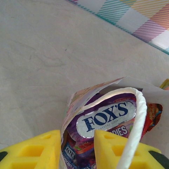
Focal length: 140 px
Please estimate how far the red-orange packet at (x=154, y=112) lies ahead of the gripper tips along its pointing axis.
14.0 centimetres
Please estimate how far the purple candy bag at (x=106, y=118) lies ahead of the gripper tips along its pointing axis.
9.9 centimetres
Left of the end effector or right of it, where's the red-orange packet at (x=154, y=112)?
right
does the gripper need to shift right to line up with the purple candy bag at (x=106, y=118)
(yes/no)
yes
